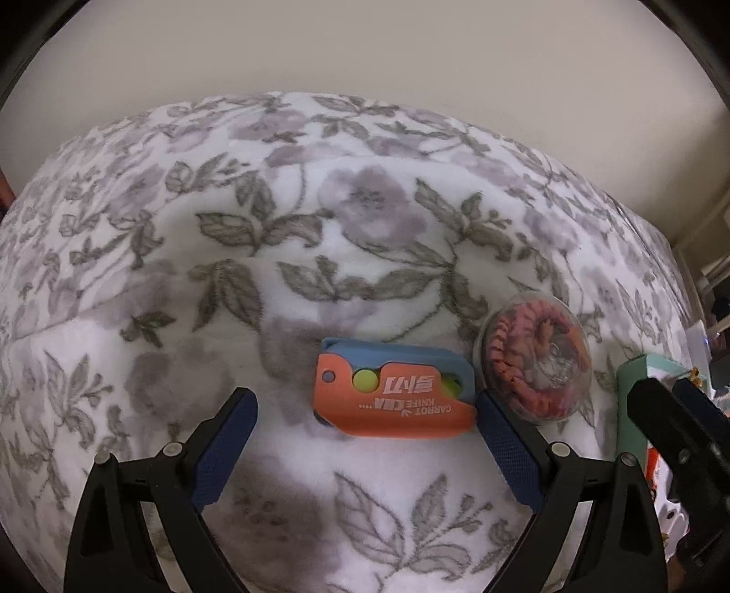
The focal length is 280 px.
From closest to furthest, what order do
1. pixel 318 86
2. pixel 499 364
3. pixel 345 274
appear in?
pixel 499 364, pixel 345 274, pixel 318 86

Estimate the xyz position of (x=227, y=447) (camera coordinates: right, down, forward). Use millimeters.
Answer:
(-47, 47, 81)

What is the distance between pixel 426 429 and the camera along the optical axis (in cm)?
10.6

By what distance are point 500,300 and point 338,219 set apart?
111mm

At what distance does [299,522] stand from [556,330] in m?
0.16

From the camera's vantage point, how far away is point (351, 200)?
174 millimetres

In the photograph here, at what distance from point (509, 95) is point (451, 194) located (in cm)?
20.4

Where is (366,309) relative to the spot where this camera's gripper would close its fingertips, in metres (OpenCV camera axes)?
(0.002, -0.037, 0.014)

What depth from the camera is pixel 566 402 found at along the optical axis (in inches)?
4.40

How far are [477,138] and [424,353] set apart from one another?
0.840ft

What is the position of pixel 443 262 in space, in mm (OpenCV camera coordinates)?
(48, -30, 162)

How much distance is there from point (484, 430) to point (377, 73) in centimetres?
34.9

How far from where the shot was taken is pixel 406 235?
6.59 inches

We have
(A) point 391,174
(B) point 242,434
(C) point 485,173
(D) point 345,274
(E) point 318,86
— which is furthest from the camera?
(E) point 318,86

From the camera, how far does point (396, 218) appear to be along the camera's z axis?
0.17 metres

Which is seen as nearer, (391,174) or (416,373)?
(416,373)

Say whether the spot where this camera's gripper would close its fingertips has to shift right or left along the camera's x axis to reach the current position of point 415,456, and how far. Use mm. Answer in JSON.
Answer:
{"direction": "right", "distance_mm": 24}

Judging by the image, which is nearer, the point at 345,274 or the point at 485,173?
the point at 345,274

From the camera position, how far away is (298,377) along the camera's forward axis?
127 mm

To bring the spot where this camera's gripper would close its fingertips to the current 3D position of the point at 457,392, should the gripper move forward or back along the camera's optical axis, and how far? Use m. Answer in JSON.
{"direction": "back", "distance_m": 0.018}

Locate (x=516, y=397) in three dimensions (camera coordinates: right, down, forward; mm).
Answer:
(69, 38, 110)

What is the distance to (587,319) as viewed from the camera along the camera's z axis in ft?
0.53

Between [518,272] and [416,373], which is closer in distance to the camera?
[416,373]

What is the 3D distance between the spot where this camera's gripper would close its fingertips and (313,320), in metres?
0.04

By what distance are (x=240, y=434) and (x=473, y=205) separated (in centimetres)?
20.5

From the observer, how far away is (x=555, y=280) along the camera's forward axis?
17.1 cm

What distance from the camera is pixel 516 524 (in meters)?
0.10
